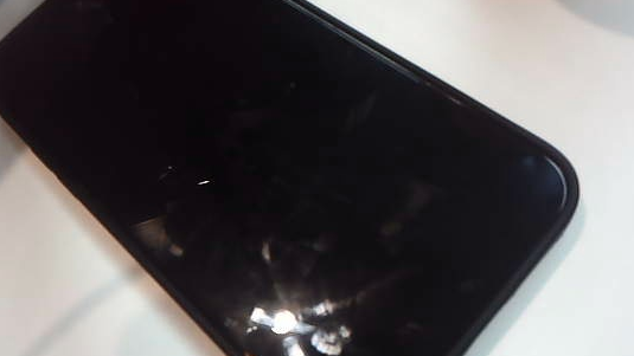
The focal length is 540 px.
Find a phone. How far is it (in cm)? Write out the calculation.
Position in the image: (277, 192)
Edge pixels: (155, 279), (389, 52)
Span in the image = sqrt((389 - 155)^2 + (279 - 52)^2) = 326 px
True span ≈ 8.2 cm
Distance from the camera = focal length * true span / span in the image = 540 * 8.2 / 326 = 13.6 cm
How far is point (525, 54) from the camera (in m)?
0.141
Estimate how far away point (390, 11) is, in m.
0.158
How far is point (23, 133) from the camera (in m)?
0.161
